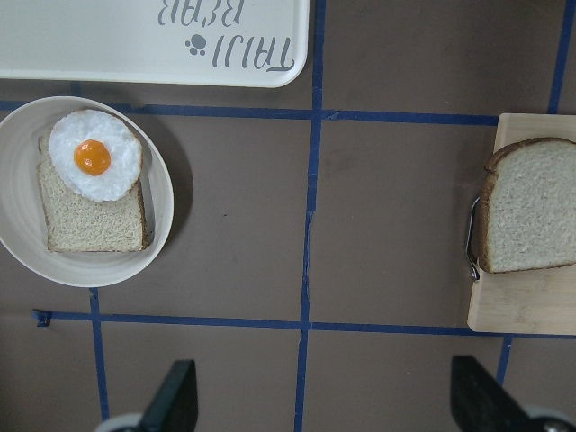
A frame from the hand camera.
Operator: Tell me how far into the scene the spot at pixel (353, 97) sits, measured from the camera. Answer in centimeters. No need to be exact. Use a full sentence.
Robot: The camera is separated from the spot at pixel (353, 97) by 42cm.
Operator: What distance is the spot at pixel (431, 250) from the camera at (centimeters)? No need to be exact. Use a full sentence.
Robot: In this image, the depth of the spot at pixel (431, 250) is roughly 46cm.
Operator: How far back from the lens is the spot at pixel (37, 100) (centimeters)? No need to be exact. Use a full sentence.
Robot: The estimated depth of the spot at pixel (37, 100) from the camera is 40cm.
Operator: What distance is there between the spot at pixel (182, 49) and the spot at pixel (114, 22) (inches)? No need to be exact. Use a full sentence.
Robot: The spot at pixel (182, 49) and the spot at pixel (114, 22) sit about 3in from each other.
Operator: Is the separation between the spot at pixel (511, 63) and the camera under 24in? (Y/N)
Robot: Y
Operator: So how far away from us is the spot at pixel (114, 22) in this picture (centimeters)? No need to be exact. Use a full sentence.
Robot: The distance between the lens and the spot at pixel (114, 22) is 40cm.
